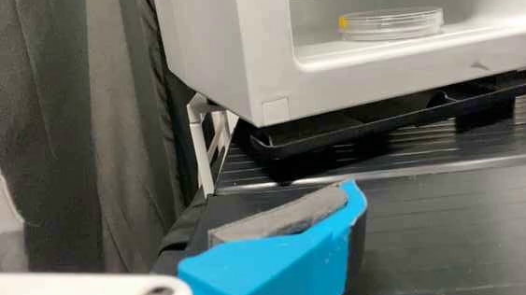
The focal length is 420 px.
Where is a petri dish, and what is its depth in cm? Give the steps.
Pixel: (390, 22)
Edges: (338, 27), (443, 21)
Size in the image = √((443 - 338)² + (27 - 21)²) = 105 px
Actual size ≈ 9.1 cm
Distance = focal length · actual size / size in the image = 420 · 9.1 / 105 = 36.4 cm
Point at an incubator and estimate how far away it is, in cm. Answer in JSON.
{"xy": [234, 42], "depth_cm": 27.3}
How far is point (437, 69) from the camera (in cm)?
33.1
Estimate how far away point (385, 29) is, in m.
0.356
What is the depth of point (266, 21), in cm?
26.1
